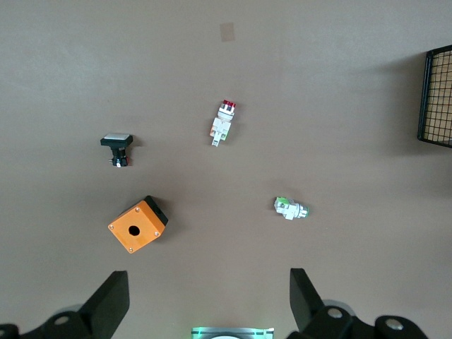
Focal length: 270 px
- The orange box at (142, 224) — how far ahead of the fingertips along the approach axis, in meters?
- roughly 0.344 metres
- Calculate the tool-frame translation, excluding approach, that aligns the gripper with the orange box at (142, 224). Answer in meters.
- left 0.152 metres, down 0.065 metres
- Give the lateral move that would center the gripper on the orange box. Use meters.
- left 0.152 metres
